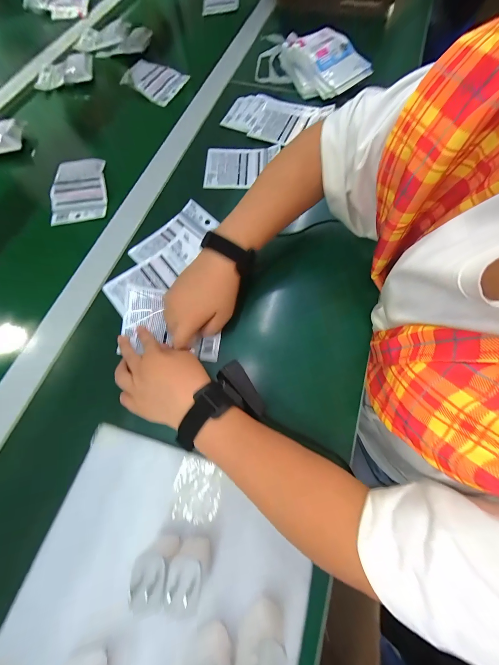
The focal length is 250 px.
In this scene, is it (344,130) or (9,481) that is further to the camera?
(9,481)

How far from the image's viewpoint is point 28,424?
33.9cm

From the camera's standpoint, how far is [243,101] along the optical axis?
20.33 inches

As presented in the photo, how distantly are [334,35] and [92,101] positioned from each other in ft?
1.85

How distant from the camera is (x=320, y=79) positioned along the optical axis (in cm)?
50.5

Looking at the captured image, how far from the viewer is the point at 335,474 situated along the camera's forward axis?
0.830 ft

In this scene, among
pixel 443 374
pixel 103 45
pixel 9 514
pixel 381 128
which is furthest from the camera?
pixel 103 45

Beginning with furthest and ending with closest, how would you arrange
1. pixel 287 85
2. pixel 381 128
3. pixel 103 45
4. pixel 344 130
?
pixel 103 45 > pixel 287 85 > pixel 344 130 > pixel 381 128

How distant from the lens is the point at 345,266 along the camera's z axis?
0.39 meters

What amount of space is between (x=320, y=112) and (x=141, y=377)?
0.59 metres

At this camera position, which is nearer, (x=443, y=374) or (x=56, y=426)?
(x=443, y=374)

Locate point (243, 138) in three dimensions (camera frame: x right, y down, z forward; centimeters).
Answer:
(-1.2, -37.6, 47.7)

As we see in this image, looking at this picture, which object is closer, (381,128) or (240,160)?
(381,128)

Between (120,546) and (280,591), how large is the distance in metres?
0.17

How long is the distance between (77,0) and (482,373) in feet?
4.05

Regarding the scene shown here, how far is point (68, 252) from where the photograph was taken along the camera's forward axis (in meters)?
0.48

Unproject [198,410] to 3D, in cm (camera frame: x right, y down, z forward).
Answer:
(-4.8, 7.3, 23.2)

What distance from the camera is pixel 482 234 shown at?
18.3cm

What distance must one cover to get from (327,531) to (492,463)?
0.465ft

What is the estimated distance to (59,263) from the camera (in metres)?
0.49

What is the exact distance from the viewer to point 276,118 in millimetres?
489

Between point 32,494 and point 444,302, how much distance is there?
51.4cm

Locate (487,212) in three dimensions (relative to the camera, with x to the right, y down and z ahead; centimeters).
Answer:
(17.8, -8.9, 18.4)
